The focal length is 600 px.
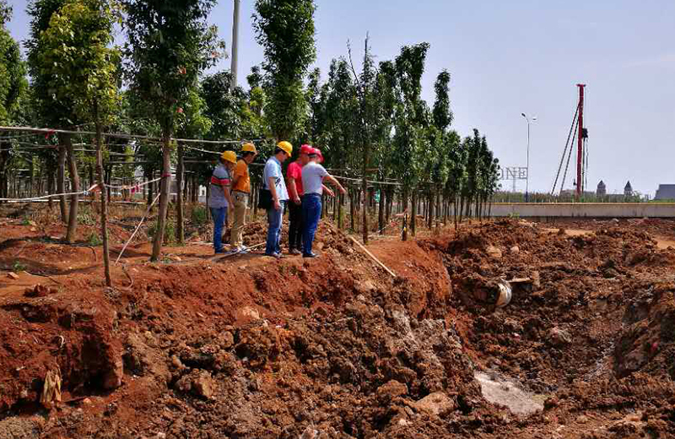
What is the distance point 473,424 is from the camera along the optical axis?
7.04 m

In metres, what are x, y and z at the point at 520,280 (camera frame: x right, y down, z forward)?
(4.45, 1.49, 14.64)

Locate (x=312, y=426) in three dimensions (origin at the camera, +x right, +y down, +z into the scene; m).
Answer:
(-0.27, 2.23, 6.46)

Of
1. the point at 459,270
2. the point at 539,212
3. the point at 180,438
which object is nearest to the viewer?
the point at 180,438

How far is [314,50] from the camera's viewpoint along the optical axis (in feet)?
45.5

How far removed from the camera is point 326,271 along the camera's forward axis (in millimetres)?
9836

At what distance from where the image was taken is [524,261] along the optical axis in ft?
55.9

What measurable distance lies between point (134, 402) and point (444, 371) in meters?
4.69

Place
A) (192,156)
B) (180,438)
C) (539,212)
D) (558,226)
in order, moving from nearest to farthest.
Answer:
(180,438) → (192,156) → (558,226) → (539,212)

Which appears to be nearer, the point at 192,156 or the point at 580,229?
the point at 192,156

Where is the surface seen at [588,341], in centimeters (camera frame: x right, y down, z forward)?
(504, 245, 1209)

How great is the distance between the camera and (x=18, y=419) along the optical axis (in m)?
5.21

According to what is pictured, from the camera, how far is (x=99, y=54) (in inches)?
280

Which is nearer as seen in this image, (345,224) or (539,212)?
(345,224)

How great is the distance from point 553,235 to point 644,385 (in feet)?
48.4

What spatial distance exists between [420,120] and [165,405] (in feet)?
59.6

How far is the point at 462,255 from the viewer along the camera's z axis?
16984 millimetres

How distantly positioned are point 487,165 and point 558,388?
3436 centimetres

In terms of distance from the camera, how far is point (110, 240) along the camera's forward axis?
14.8 metres

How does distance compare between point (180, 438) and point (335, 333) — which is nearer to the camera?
point (180, 438)

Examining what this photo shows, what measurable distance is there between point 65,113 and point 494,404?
1096 centimetres

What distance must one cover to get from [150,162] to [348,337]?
46.6ft

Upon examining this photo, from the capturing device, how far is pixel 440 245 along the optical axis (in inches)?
682
